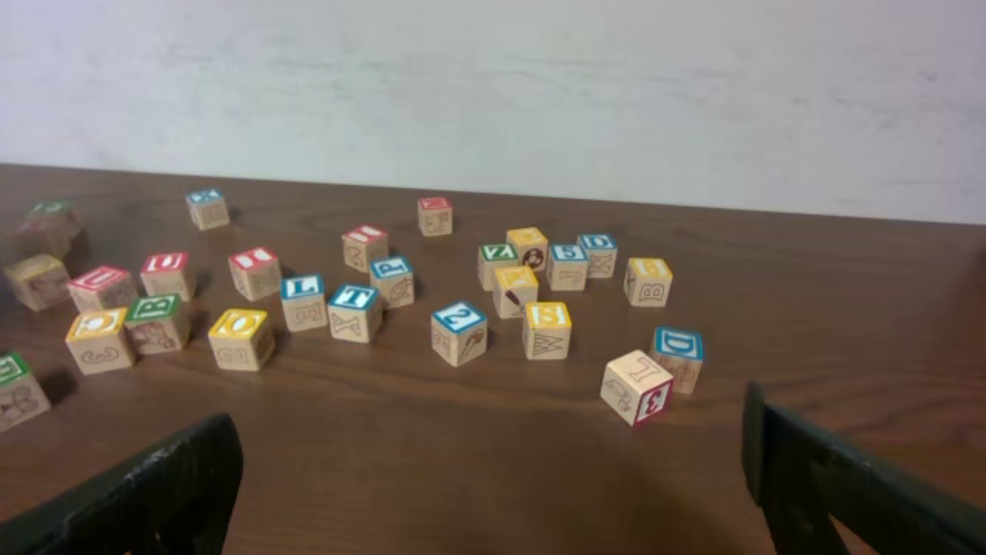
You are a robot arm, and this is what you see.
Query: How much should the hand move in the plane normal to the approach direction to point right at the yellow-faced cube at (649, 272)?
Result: Right 12.9 cm; down 9.5 cm
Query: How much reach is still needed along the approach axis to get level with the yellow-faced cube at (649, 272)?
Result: 30.1 cm
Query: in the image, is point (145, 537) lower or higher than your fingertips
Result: Lower
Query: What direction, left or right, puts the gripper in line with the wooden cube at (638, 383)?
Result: Right
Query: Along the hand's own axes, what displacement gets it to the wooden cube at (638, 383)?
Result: Right 9.0 cm; down 11.4 cm; forward 17.7 cm
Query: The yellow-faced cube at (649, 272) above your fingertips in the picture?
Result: Yes
